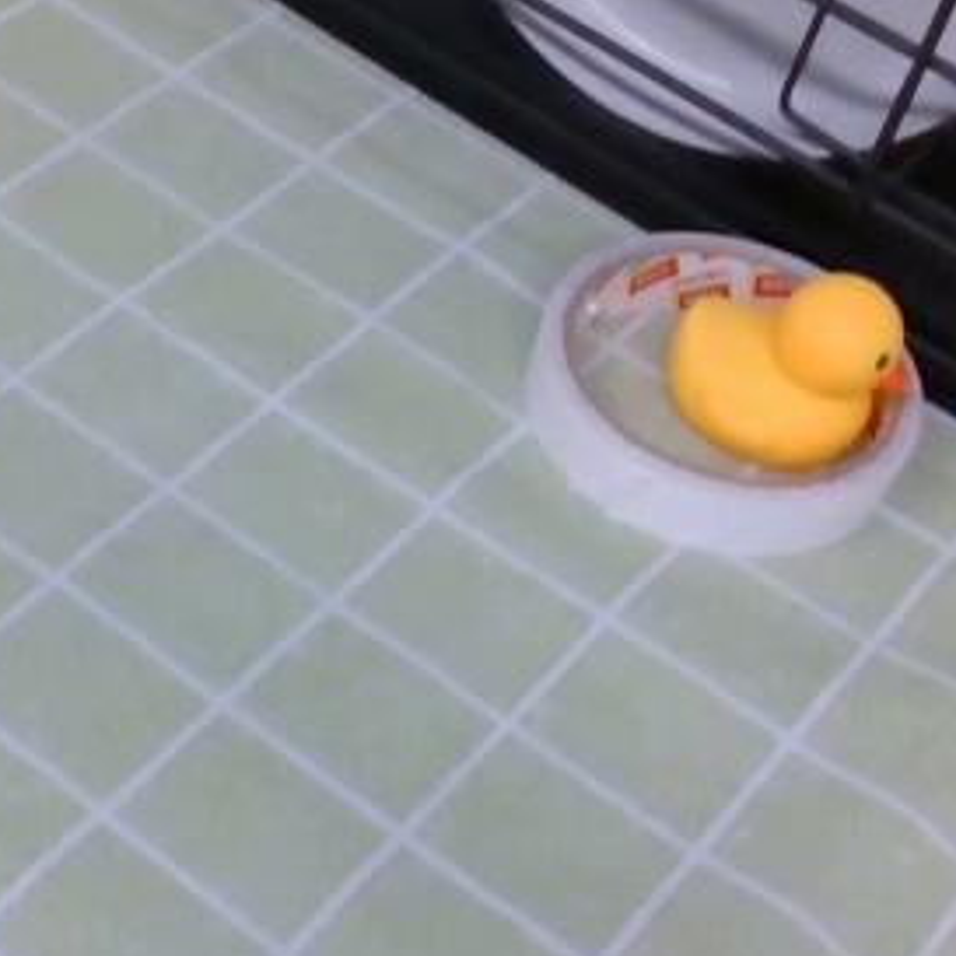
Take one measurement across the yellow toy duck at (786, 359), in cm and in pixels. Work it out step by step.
True span: about 4.2 cm
Edges: (775, 302), (808, 467)
Span in the image = sqrt((808 - 775)^2 + (467 - 302)^2) = 168 px
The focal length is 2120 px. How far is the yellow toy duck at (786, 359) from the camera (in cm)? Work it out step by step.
Distance = focal length * true span / span in the image = 2120 * 4.2 / 168 = 53.0 cm
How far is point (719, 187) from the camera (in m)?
0.56
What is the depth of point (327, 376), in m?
0.52
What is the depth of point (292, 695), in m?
0.46
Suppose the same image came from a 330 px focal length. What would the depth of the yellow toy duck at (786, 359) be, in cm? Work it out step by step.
Distance = focal length * true span / span in the image = 330 * 4.2 / 168 = 8.2 cm
